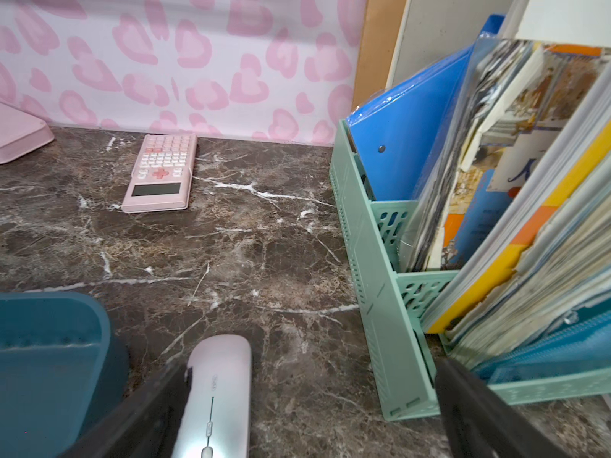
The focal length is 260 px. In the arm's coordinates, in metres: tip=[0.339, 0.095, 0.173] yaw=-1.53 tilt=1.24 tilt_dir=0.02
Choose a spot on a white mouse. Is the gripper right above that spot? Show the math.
White mouse: at (216, 418)
Spot straight below the gripper: (297, 443)
Error right in the picture ≈ -0.065 m
Error up in the picture ≈ 0.011 m
Picture right, in the arm's axes = (cos(yaw), sin(yaw)) = (cos(-1.53), sin(-1.53)) = (0.041, -0.999)
Picture up, in the arm's axes = (-sin(yaw), cos(yaw)) = (0.999, 0.041)
Move = error right × picture right + error up × picture up = -0.065 × (0.041, -0.999) + 0.011 × (0.999, 0.041) = (0.008, 0.065) m
Target = tip + move = (0.339, 0.095) + (0.008, 0.065) = (0.347, 0.160) m
Distance to move = √(0.008² + 0.065²) = 0.065 m
Lined up (within 0.02 m)? 0.065 ≥ 0.02, so no
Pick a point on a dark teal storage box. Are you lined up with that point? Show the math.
Dark teal storage box: at (37, 358)
Spot straight below the gripper: (297, 443)
Error right in the picture ≈ -0.236 m
Error up in the picture ≈ 0.052 m
Picture right, in the arm's axes = (cos(yaw), sin(yaw)) = (cos(-1.53), sin(-1.53)) = (0.041, -0.999)
Picture up, in the arm's axes = (-sin(yaw), cos(yaw)) = (0.999, 0.041)
Move = error right × picture right + error up × picture up = -0.236 × (0.041, -0.999) + 0.052 × (0.999, 0.041) = (0.042, 0.238) m
Target = tip + move = (0.339, 0.095) + (0.042, 0.238) = (0.381, 0.333) m
Distance to move = √(0.042² + 0.238²) = 0.242 m
Lined up (within 0.02 m)? 0.242 ≥ 0.02, so no
